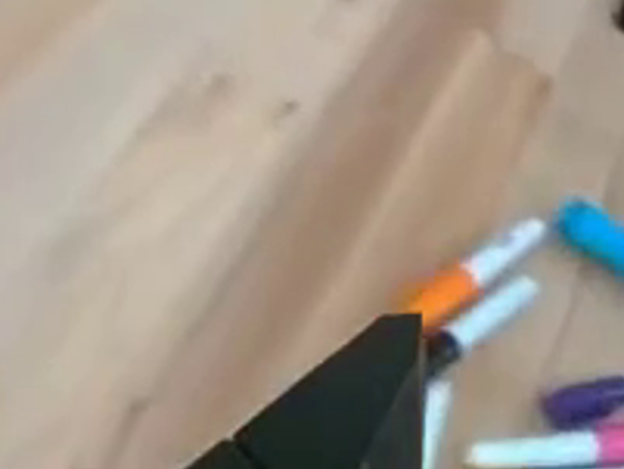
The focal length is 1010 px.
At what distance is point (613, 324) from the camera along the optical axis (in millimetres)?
404

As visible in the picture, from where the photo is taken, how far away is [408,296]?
0.376 metres

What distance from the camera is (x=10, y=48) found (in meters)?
0.367

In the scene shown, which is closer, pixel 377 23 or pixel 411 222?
pixel 411 222

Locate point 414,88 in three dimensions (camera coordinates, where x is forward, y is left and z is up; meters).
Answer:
(0.427, -0.045, 0.063)

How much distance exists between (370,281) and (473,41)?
14.1cm

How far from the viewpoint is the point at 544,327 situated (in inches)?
15.39

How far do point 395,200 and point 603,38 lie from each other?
169 millimetres

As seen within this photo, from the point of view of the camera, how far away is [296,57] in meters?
0.411

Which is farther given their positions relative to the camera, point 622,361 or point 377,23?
point 377,23

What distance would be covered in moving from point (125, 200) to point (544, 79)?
209 mm

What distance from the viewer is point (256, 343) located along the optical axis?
1.137 ft

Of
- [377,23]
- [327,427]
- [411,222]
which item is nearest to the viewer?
[327,427]

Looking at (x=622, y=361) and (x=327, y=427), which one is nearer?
(x=327, y=427)

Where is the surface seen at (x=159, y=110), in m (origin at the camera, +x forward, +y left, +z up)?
(0.377, 0.053, 0.045)

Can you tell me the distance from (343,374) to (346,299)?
0.277m

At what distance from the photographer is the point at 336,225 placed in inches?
14.96

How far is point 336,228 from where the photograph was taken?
14.93 inches

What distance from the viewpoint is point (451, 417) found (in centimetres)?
35.9

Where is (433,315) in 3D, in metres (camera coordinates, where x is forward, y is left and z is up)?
(0.366, -0.045, -0.029)

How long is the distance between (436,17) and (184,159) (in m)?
0.148

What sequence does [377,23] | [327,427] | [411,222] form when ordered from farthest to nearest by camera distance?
[377,23], [411,222], [327,427]

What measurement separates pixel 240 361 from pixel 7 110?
11.5 cm
